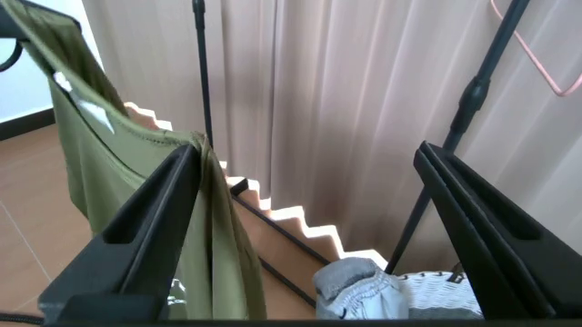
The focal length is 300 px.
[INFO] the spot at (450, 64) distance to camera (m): 0.677
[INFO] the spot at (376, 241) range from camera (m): 1.113
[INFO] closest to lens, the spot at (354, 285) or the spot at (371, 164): spot at (354, 285)
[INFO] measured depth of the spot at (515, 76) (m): 0.575
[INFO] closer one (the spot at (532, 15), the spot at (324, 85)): spot at (532, 15)
